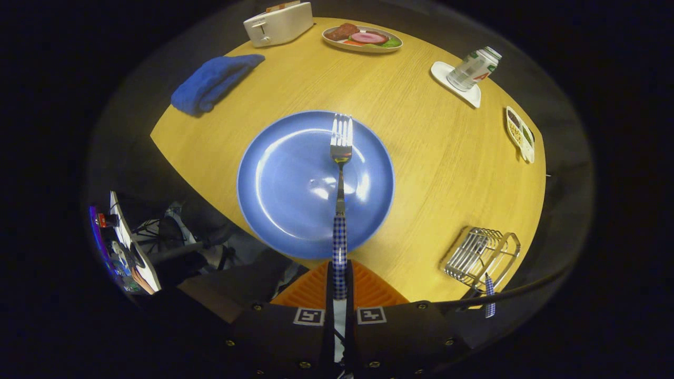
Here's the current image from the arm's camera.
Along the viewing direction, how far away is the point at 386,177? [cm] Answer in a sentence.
The distance between the lens and the point at 386,177 is 18.5 centimeters.
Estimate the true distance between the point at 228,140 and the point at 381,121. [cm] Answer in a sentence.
The actual distance between the point at 228,140 and the point at 381,121 is close to 23.0 centimeters.
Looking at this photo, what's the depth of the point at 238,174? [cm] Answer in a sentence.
The z-distance from the camera to the point at 238,174 is 17.3 centimeters.
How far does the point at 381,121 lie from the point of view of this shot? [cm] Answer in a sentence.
The depth of the point at 381,121 is 21.3 centimeters.
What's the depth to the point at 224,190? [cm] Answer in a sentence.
The point at 224,190 has a depth from the camera of 20.2 centimeters.
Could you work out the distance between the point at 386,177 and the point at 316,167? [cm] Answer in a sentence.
A string stretched from the point at 386,177 to the point at 316,167 would measure 8.3 centimeters.
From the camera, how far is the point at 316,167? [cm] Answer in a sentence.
Measured from the camera, the point at 316,167 is 20.0 centimeters away.
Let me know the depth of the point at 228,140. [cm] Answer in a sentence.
The point at 228,140 is at a depth of 20.5 centimeters.
